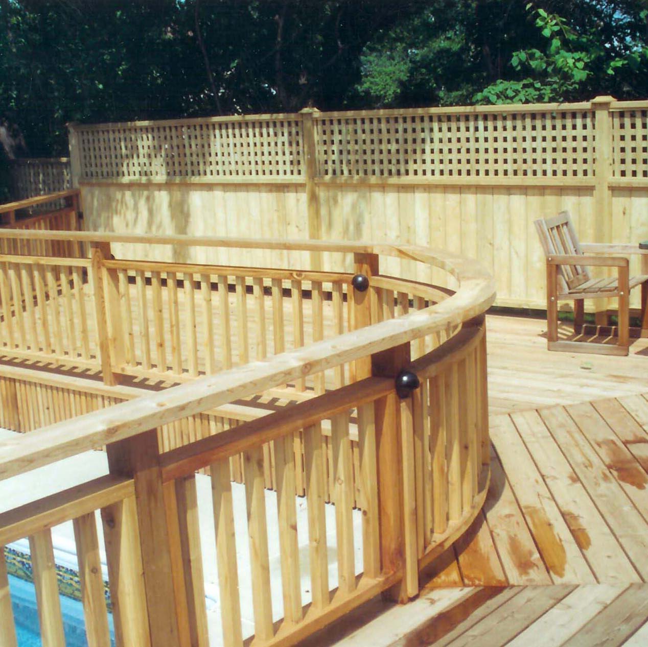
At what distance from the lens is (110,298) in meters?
5.68

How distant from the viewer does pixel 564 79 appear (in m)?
10.1

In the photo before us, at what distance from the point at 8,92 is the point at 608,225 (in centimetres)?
807

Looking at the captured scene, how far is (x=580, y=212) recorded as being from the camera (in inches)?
290

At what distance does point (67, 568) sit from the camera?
496 cm

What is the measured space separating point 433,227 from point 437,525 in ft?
16.8

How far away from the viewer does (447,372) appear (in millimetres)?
3066

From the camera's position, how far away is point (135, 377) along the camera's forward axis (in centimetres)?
591

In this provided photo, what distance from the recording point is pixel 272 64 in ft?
40.2

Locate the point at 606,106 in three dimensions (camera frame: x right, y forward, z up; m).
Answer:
(2.13, 7.10, 1.64)

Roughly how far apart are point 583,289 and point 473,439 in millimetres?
3364

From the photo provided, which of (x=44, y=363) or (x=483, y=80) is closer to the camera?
(x=44, y=363)

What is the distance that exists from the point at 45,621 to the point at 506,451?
9.35ft

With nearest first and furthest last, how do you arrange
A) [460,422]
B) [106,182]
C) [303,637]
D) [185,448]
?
[185,448]
[303,637]
[460,422]
[106,182]

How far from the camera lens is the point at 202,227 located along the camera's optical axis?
9.46 metres

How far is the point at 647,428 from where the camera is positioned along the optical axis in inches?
184

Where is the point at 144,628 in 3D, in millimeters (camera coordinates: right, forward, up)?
(-407, 2135, -694)

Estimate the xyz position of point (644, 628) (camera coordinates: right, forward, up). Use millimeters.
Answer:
(916, 2688, -873)

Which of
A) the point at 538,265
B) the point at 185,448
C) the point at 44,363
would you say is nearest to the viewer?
the point at 185,448

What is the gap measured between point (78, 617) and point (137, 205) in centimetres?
588

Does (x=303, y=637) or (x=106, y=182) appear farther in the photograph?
(x=106, y=182)

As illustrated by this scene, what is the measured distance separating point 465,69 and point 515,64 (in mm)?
3168

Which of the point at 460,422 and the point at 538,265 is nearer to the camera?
the point at 460,422
